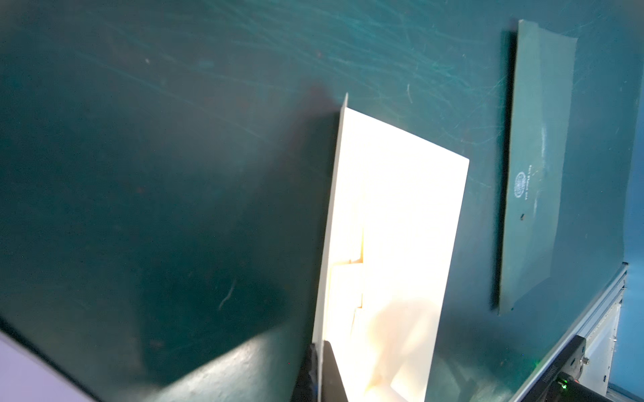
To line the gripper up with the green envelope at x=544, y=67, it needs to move 181 mm to the right.
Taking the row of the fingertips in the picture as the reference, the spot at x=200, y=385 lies below it.
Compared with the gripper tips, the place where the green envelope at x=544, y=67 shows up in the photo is higher.
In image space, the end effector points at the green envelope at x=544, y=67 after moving up.
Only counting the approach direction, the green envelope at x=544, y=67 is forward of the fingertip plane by 148 mm.
